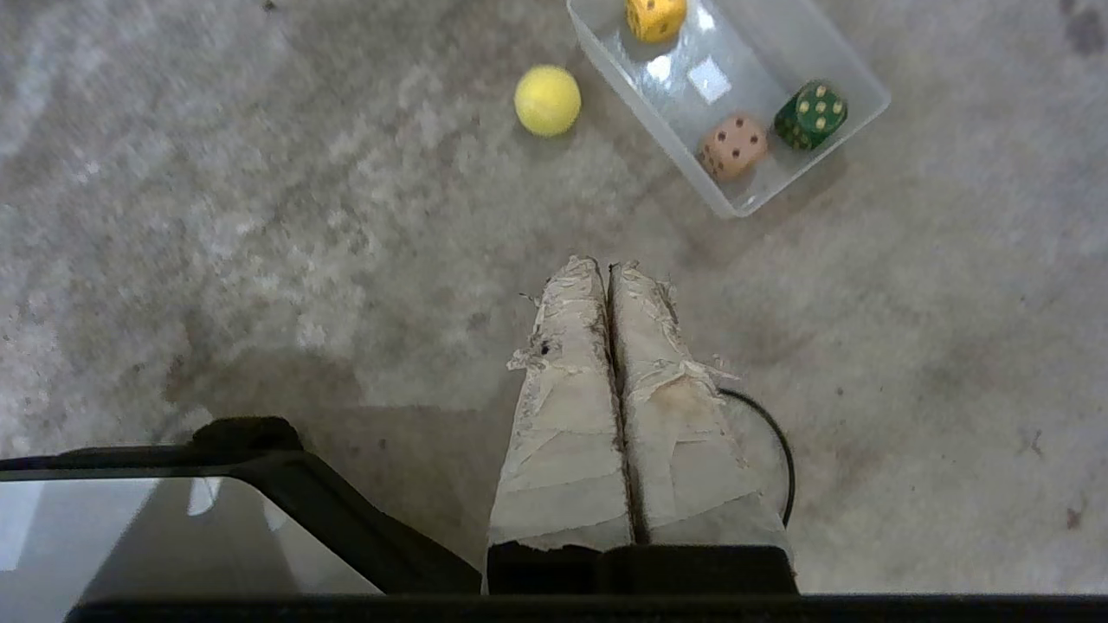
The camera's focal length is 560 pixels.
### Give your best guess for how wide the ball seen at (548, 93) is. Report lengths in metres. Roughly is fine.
approx. 0.07 metres

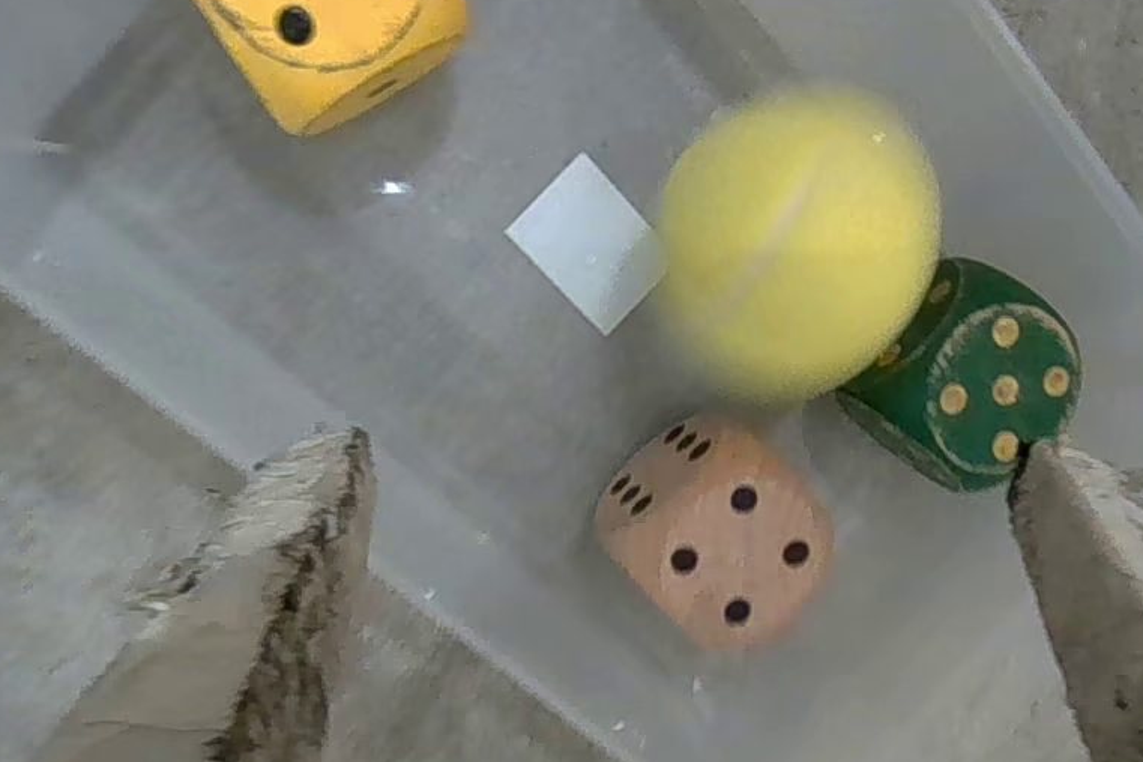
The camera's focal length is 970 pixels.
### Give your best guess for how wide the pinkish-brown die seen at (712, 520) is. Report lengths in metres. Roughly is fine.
approx. 0.06 metres

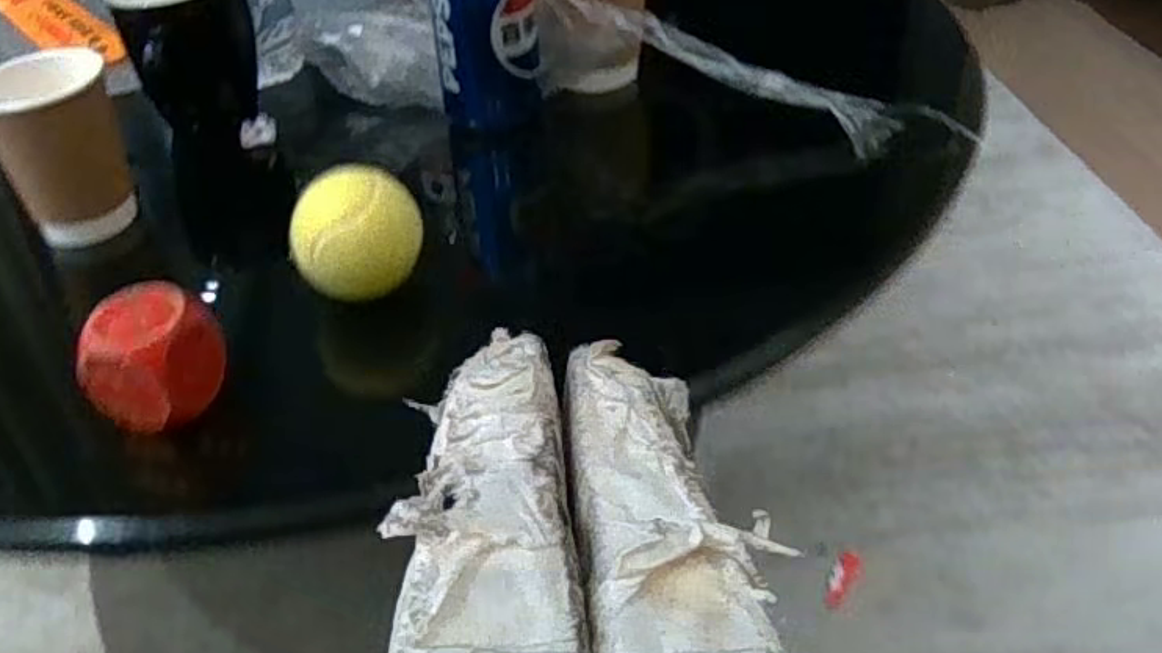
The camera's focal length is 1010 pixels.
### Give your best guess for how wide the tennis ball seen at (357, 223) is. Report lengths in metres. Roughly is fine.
approx. 0.07 metres

